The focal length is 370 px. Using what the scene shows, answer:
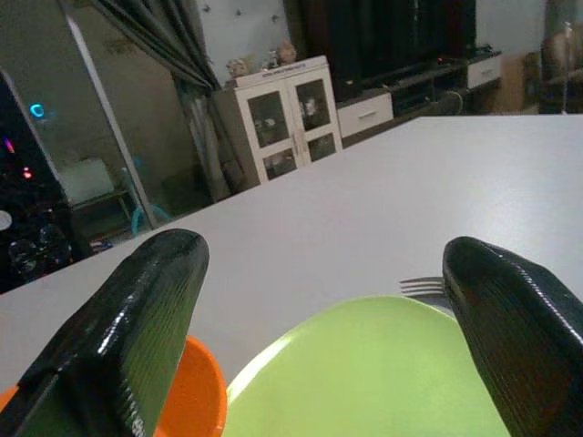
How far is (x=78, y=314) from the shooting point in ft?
0.209

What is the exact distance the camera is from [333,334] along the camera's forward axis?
0.312 m

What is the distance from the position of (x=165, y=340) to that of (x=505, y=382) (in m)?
0.068

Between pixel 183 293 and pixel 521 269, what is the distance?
71 mm

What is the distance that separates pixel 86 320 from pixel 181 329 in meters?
0.026

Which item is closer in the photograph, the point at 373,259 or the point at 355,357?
the point at 355,357

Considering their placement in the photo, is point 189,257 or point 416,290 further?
point 416,290

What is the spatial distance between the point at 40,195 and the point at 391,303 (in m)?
0.987

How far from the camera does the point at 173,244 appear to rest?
86 mm

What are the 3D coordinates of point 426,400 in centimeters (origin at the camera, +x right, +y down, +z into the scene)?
(8.6, 11.8, 24.2)

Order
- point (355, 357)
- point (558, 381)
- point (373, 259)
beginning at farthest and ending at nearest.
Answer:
1. point (373, 259)
2. point (355, 357)
3. point (558, 381)

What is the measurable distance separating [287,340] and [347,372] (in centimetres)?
6.2

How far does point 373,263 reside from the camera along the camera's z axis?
1.371ft

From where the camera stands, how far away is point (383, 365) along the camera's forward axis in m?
0.276

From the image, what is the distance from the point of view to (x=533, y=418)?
66 mm

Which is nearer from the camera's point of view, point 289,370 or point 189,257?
point 189,257

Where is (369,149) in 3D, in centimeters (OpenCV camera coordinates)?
(17.3, -16.1, 86.8)

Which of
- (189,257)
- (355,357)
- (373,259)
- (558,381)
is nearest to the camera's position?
(558,381)

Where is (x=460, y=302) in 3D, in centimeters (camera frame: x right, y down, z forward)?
(4.0, 2.1, 9.1)

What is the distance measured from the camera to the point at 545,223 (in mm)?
411

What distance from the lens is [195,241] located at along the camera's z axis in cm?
9.3

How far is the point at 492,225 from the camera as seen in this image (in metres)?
0.434

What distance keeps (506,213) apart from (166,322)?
0.473 meters
